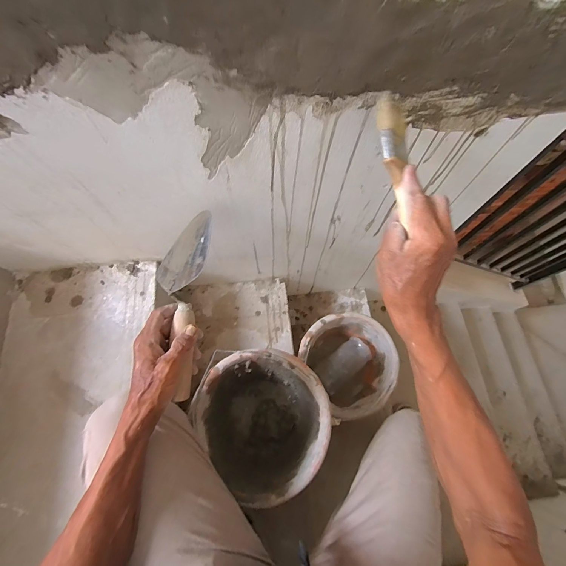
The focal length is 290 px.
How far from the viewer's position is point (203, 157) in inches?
15.09

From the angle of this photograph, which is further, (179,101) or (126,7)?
(179,101)

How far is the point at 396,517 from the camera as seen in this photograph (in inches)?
17.62

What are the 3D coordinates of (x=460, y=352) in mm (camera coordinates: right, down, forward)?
(730, 284, 1199)

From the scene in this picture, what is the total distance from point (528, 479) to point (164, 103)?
67.83 inches

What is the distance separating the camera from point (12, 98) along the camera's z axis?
0.284 metres

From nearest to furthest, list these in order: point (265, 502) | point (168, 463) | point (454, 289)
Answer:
point (168, 463) < point (265, 502) < point (454, 289)

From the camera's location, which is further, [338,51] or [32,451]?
[32,451]

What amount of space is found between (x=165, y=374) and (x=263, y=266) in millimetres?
403

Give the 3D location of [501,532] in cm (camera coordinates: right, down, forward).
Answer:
(19.6, 22.4, 26.3)

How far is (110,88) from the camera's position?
0.288m

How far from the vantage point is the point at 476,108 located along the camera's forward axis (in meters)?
0.359

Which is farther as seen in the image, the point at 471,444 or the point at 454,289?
the point at 454,289

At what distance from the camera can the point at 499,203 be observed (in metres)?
0.741

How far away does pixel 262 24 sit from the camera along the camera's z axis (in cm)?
25.3

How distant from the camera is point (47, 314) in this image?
0.569m

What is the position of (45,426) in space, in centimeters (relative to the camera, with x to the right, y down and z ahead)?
(-40.4, 24.5, 49.8)

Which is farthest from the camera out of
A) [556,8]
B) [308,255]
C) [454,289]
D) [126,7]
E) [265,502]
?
[454,289]

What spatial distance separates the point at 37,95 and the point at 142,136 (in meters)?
0.095

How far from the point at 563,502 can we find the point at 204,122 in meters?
1.708

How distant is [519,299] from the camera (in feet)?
5.052

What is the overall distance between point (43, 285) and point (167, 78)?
52.0cm

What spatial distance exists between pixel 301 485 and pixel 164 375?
316 millimetres
